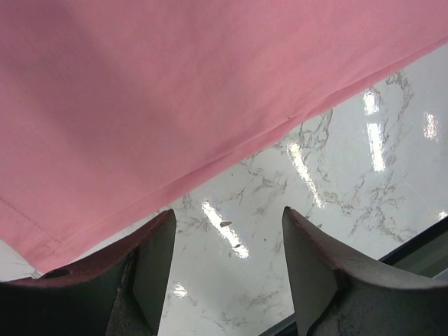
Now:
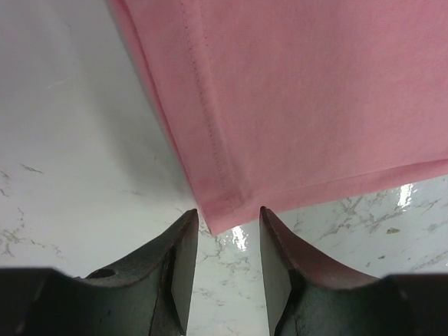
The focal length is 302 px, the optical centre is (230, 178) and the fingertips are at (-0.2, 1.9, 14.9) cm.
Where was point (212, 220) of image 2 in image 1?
[38, 264]
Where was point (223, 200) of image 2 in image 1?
[41, 247]
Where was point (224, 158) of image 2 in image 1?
[19, 218]
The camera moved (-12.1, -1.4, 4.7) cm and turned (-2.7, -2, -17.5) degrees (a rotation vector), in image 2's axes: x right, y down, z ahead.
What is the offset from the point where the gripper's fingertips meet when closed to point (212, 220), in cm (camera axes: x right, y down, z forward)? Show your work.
In image 1: (38, 264)
Lens distortion: small
With the camera's turn undone = (38, 264) rotated by (2.7, 2, 17.5) degrees = (40, 189)
Disparity in x = 40 - 212 = -172 px
Pixels from centre = 40 - 230 = -190 px
Depth = (focal length × move right - pixels from centre × move ahead) / disparity = (302 × (-12.1) - (-190) × 4.7) / (-172) = (-3654.2 - (-893)) / (-172) = -2761.2 / (-172) = 16.1 cm
Right of the camera = (x - centre x) × depth / focal length = (212 - 230) × 16.1 / 302 = -1.0 cm
Down from the camera = (y - centre y) × depth / focal length = (220 - 178) × 16.1 / 302 = 2.2 cm
Offset = (right, down, depth) - fingertips = (-1.0, 2.2, 16.1) - (-0.2, 1.9, 14.9) = (-0.8, 0.3, 1.2) cm
Between the fingers? maybe
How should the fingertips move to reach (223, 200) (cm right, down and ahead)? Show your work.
In image 1: (41, 247)
Lens distortion: small
With the camera's turn undone = (41, 247) rotated by (2.7, 2, 17.5) degrees = (47, 174)
Disparity in x = 47 - 223 = -176 px
Pixels from centre = 47 - 230 = -183 px
Depth = (focal length × move right - pixels from centre × move ahead) / disparity = (302 × (-12.1) - (-183) × 4.7) / (-176) = (-3654.2 - (-860.1)) / (-176) = -2794.1 / (-176) = 15.9 cm
Right of the camera = (x - centre x) × depth / focal length = (223 - 230) × 15.9 / 302 = -0.4 cm
Down from the camera = (y - centre y) × depth / focal length = (200 - 178) × 15.9 / 302 = 1.2 cm
Offset = (right, down, depth) - fingertips = (-0.4, 1.2, 15.9) - (-0.2, 1.9, 14.9) = (-0.2, -0.7, 1.0) cm
Between the fingers? maybe
